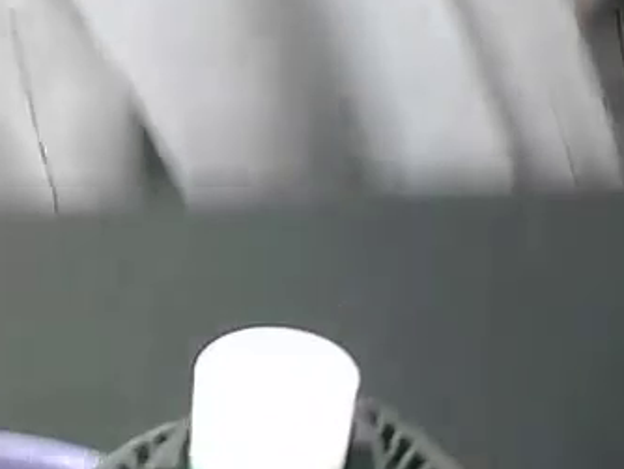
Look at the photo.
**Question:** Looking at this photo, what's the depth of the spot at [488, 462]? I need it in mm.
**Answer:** About 353 mm from the camera.

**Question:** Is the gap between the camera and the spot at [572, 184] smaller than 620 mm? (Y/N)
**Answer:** Y

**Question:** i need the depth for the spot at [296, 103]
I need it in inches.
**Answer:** Roughly 24.0 in from the viewpoint.

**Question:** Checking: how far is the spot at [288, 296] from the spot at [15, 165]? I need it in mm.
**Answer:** Straight line: 330 mm.

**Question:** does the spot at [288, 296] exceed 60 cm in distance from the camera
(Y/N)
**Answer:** N

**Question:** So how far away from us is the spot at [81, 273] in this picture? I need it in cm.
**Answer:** Looks like 49.1 cm.

